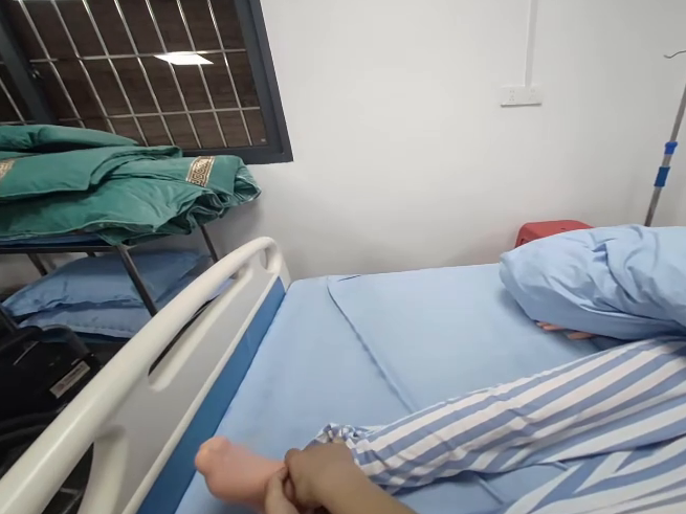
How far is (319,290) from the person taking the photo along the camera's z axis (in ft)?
3.453

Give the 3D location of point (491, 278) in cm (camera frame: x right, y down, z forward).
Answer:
(47.3, 9.2, 99.1)

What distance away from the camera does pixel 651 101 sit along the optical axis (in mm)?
989

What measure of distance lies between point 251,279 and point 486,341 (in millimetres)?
580

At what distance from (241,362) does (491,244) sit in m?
1.320

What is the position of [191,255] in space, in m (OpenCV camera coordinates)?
(-0.663, -0.023, 1.591)

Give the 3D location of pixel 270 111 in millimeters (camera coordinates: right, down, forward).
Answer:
(-281, -754, 1233)

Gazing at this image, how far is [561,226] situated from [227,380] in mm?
1382

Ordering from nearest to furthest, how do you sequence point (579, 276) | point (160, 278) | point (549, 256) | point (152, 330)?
1. point (152, 330)
2. point (579, 276)
3. point (549, 256)
4. point (160, 278)

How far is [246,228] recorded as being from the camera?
1603 mm

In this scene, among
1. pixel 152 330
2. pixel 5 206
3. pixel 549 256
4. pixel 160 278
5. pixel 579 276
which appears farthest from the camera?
pixel 160 278

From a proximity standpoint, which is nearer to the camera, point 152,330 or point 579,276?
point 152,330

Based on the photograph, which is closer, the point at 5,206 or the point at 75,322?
the point at 5,206

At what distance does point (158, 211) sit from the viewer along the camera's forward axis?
969mm

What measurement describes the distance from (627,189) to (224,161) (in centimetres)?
171.5

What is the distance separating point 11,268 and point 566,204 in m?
2.609

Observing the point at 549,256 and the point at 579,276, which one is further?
the point at 549,256

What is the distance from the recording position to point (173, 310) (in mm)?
548

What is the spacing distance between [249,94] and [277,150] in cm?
88.1

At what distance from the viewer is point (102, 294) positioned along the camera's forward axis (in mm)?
1367

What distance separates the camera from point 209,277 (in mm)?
657

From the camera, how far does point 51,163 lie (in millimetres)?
983

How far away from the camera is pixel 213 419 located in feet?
2.084
